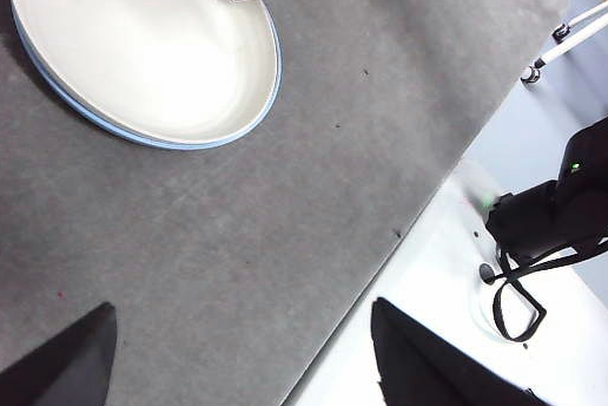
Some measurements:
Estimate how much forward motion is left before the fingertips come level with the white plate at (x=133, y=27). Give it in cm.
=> approx. 30.7 cm
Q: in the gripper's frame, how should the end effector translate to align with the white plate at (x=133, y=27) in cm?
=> left: 8.4 cm and up: 4.3 cm
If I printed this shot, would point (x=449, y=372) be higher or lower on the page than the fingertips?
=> lower
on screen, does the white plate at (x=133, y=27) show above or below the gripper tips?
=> above
